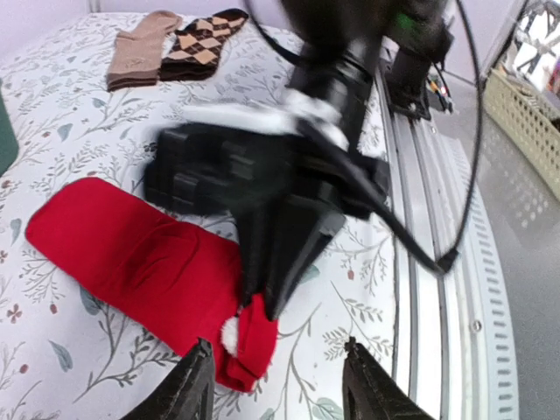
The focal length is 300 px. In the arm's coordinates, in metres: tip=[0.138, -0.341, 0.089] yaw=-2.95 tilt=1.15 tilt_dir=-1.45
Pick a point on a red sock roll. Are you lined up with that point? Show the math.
Red sock roll: at (160, 269)
Going straight down, the gripper lands at: (257, 379)
Offset right in the image: about -0.067 m
Offset up in the image: about 0.066 m
Image right, in the arm's axes = (cos(yaw), sin(yaw)) = (cos(-2.95), sin(-2.95)) = (-0.982, -0.190)
Image up, in the arm's axes = (-sin(yaw), cos(yaw)) = (0.190, -0.982)
Move = offset right * image right + offset up * image up = -0.067 * (-0.982, -0.190) + 0.066 * (0.190, -0.982) = (0.078, -0.052) m
Goal = tip + move = (0.138, -0.341) + (0.078, -0.052) = (0.216, -0.393) m
Distance to move = sqrt(0.078^2 + (-0.052)^2) = 0.094 m
Lined up (within 0.02 m)? 0.094 >= 0.02, so no
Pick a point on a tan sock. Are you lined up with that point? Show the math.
Tan sock: at (136, 60)
Going straight down, the gripper lands at: (257, 379)
Offset right in the image: about -0.196 m
Offset up in the image: about 0.376 m
Image right, in the arm's axes = (cos(yaw), sin(yaw)) = (cos(-2.95), sin(-2.95)) = (-0.982, -0.190)
Image up, in the arm's axes = (-sin(yaw), cos(yaw)) = (0.190, -0.982)
Move = offset right * image right + offset up * image up = -0.196 * (-0.982, -0.190) + 0.376 * (0.190, -0.982) = (0.264, -0.332) m
Goal = tip + move = (0.138, -0.341) + (0.264, -0.332) = (0.402, -0.673) m
Distance to move = sqrt(0.264^2 + (-0.332)^2) = 0.424 m
Lined up (within 0.02 m)? 0.424 >= 0.02, so no
